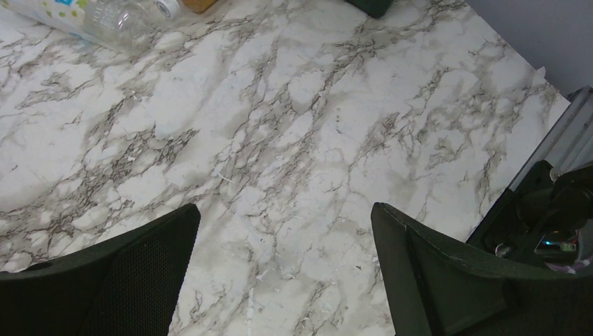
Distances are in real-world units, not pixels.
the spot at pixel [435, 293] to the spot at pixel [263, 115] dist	0.38 m.
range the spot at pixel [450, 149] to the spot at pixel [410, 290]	0.44 m.
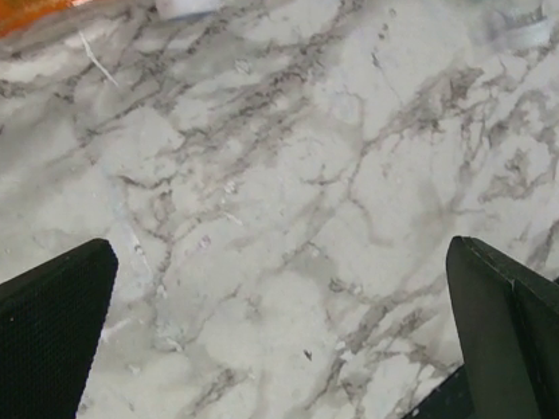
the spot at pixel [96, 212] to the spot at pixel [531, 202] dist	0.36 m.
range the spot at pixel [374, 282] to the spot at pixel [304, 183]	0.09 m.
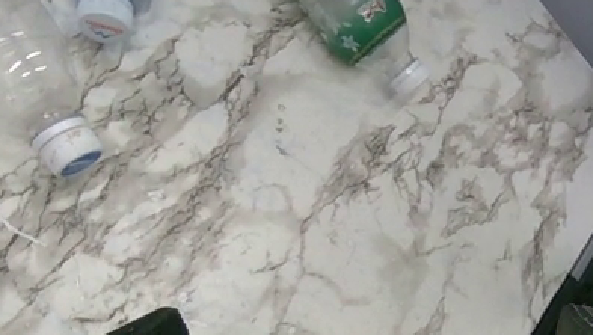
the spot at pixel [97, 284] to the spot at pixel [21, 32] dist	0.14 m.
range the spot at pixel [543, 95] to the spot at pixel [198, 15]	0.36 m.
